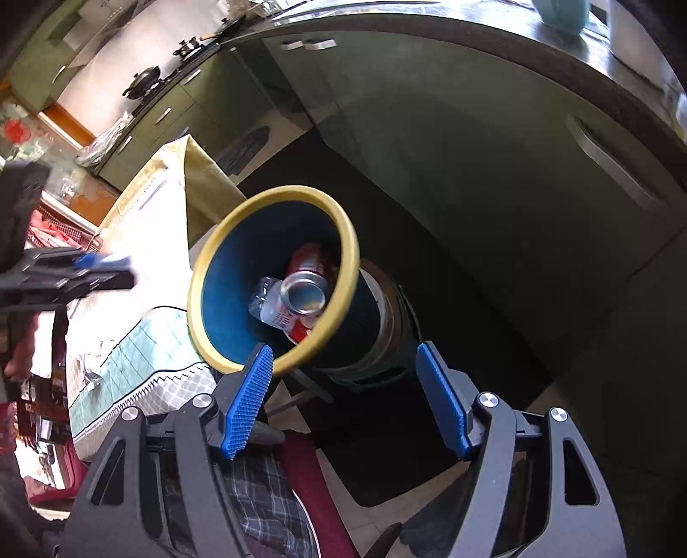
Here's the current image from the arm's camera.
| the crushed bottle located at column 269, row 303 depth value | 36 cm. |
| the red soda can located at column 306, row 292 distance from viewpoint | 32 cm. |
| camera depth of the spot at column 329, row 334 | 23 cm. |
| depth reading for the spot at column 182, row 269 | 33 cm. |
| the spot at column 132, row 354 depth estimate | 26 cm. |
